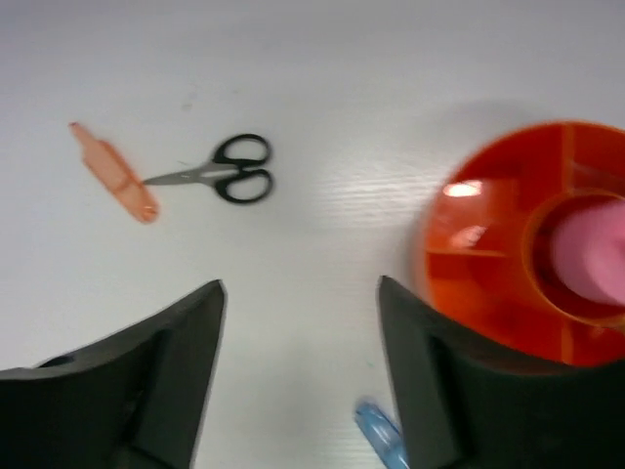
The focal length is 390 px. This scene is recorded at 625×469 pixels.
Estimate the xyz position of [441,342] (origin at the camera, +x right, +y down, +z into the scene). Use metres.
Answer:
(0.028, 0.023, 0.084)

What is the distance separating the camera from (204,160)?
0.326m

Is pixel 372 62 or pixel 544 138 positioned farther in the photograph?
pixel 372 62

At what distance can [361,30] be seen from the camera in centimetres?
31.9

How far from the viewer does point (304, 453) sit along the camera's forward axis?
297mm

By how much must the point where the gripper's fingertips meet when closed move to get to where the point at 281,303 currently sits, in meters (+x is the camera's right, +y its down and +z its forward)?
(-0.021, 0.033, 0.159)

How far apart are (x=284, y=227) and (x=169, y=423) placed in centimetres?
22.6

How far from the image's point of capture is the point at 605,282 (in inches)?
5.69

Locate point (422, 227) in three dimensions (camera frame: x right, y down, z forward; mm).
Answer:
(84, -8, 300)

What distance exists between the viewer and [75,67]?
0.349 metres

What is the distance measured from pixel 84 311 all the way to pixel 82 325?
1.2cm

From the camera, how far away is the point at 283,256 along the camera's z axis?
1.021 feet

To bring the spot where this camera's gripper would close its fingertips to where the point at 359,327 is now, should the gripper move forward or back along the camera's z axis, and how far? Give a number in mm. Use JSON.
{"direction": "forward", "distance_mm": 150}

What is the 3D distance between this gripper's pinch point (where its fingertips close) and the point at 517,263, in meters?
0.111

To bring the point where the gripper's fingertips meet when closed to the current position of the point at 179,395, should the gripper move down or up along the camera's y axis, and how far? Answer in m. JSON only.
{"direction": "down", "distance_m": 0.022}

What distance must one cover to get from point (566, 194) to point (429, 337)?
139 millimetres

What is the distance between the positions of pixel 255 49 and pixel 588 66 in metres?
0.266

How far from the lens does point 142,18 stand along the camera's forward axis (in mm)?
345

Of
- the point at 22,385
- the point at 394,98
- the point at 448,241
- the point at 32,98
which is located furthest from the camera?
the point at 32,98

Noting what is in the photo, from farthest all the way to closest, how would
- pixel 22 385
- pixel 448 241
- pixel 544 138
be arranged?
1. pixel 448 241
2. pixel 544 138
3. pixel 22 385

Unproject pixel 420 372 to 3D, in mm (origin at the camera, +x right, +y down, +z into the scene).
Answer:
(26, 33, 93)

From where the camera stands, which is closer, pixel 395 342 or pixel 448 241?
pixel 395 342

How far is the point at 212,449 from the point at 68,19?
40.2cm

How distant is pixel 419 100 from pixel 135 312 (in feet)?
0.958

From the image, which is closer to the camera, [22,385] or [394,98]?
[22,385]

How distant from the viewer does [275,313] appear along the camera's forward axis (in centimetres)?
30.8

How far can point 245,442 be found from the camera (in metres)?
0.303
